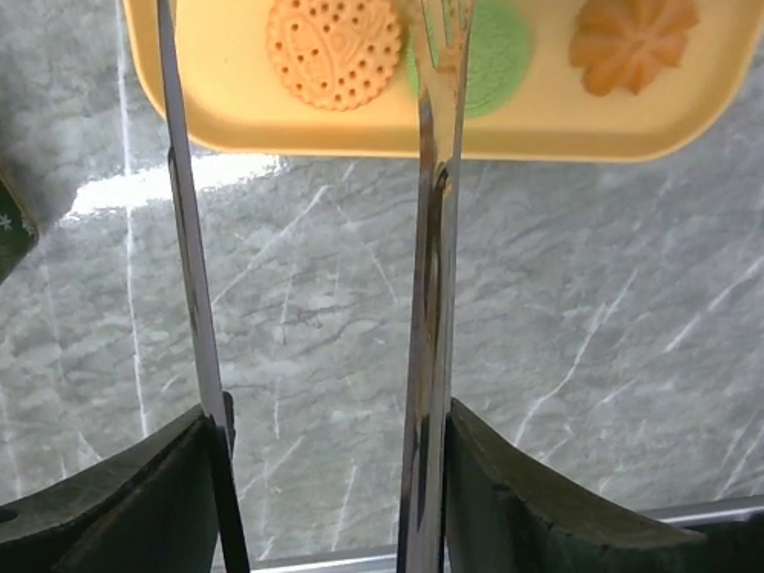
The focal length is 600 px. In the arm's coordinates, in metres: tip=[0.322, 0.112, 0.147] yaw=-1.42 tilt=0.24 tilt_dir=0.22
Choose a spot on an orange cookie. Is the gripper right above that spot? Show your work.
Orange cookie: pixel (334, 37)
Where the gripper would land: (348, 188)
Error right in the picture ≈ -0.003 m
Error up in the picture ≈ 0.062 m
Picture right, in the arm's axes = (cos(yaw), sin(yaw)) = (cos(-1.42), sin(-1.42)) = (0.150, -0.989)
Picture up, in the arm's axes = (-sin(yaw), cos(yaw)) = (0.989, 0.150)
Move = error right × picture right + error up × picture up = -0.003 × (0.150, -0.989) + 0.062 × (0.989, 0.150) = (0.061, 0.012) m
Goal = tip + move = (0.322, 0.112) + (0.061, 0.012) = (0.383, 0.124) m
Length of the move = √(0.061² + 0.012²) = 0.062 m
Lined up (within 0.02 m)? 0.062 ≥ 0.02, so no
